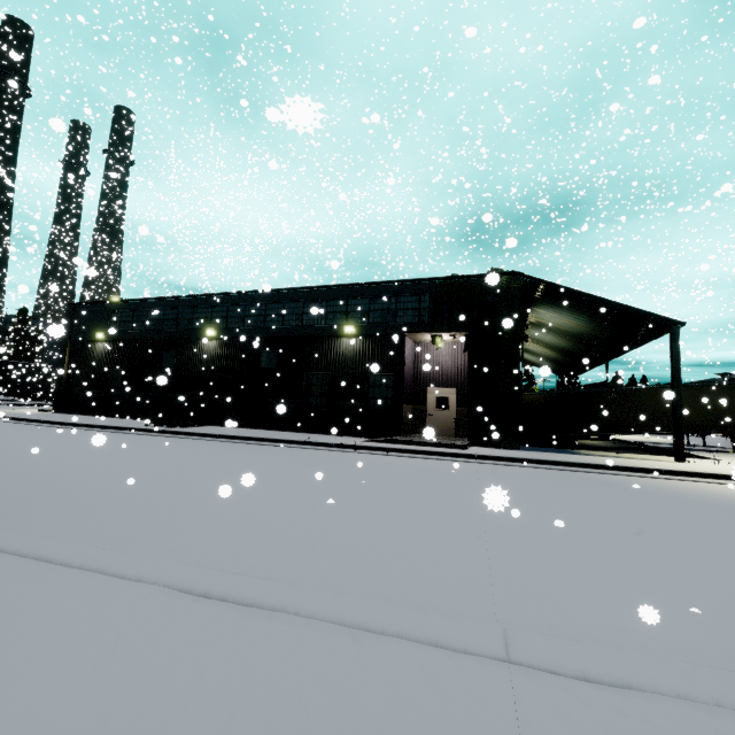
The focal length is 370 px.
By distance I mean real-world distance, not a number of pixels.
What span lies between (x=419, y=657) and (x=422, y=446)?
13258mm

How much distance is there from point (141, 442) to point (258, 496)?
32.2 ft

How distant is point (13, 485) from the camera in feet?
22.4

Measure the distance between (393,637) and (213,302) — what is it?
2291 cm

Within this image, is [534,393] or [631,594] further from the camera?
[534,393]

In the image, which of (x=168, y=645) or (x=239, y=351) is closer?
(x=168, y=645)

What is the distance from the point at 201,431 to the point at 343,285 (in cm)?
1009

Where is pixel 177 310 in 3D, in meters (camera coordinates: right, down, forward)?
(-12.14, -3.63, 23.47)

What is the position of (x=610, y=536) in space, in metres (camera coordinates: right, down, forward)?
(3.65, 2.54, 5.52)

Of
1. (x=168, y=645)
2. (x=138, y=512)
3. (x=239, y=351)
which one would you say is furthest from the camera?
(x=239, y=351)

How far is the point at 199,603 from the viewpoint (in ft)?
8.79

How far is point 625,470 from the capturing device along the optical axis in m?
12.1

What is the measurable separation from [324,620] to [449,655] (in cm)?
84

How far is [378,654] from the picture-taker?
222 cm

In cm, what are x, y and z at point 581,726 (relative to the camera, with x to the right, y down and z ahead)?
(103, 172, 176)

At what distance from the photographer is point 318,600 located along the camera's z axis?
272 centimetres

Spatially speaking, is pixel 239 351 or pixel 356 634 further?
pixel 239 351

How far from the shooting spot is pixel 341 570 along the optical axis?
395 centimetres

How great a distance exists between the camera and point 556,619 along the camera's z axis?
3.16 m

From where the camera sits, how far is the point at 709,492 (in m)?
9.61

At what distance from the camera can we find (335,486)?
26.5ft

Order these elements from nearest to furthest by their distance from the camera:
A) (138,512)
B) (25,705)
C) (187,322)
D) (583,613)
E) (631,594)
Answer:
(25,705), (583,613), (631,594), (138,512), (187,322)

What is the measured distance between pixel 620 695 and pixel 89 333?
31.9 meters
